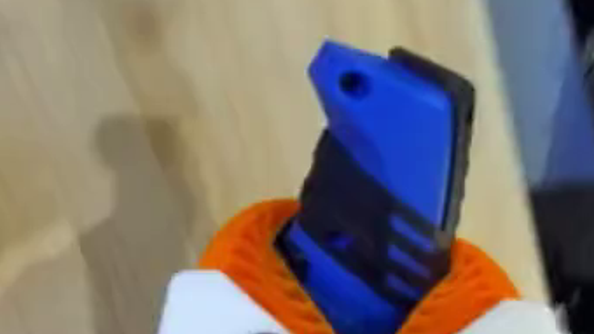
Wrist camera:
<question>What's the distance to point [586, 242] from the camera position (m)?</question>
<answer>2.823 m</answer>
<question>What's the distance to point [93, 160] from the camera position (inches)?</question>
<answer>10.5 in</answer>
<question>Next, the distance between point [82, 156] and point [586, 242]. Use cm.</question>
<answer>294.3 cm</answer>
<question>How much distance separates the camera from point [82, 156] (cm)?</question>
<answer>26.2 cm</answer>
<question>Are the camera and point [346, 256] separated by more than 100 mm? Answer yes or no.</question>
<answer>Yes</answer>
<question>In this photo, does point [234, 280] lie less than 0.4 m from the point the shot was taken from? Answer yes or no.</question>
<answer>Yes</answer>
